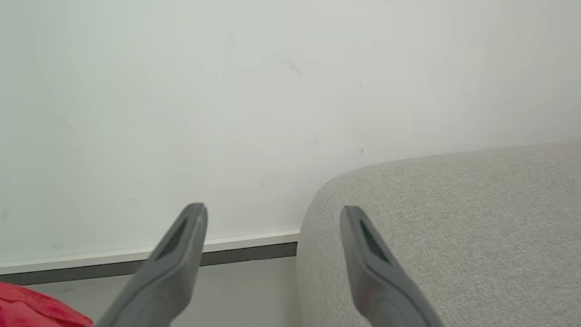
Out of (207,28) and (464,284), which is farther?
(207,28)

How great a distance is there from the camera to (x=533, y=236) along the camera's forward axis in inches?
11.01

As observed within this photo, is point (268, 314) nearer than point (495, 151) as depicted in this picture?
No

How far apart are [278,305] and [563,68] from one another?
742 mm

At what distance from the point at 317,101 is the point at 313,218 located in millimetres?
295

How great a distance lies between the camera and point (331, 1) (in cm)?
59.4

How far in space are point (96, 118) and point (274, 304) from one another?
1.658ft

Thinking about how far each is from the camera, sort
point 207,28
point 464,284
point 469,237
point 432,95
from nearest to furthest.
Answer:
1. point 464,284
2. point 469,237
3. point 207,28
4. point 432,95

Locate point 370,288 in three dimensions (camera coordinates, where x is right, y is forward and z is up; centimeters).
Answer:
(1.9, 7.9, -3.0)

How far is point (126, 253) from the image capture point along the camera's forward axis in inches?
29.70

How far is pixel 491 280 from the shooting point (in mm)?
250

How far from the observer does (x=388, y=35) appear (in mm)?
627

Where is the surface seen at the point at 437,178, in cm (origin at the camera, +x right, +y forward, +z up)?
(16.7, 39.0, -1.7)

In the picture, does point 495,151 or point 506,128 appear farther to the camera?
point 506,128

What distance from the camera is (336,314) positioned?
301mm

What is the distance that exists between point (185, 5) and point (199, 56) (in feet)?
0.268

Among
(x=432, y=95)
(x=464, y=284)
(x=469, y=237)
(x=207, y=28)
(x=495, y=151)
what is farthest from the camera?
(x=432, y=95)

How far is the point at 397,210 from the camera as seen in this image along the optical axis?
35.3 cm

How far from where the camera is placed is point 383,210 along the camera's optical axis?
36.0 cm

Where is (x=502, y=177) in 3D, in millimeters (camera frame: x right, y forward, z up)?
(228, 369, -15)

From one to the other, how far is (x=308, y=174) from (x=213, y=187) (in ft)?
0.672

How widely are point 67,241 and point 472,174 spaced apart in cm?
80.8

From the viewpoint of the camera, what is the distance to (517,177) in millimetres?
364
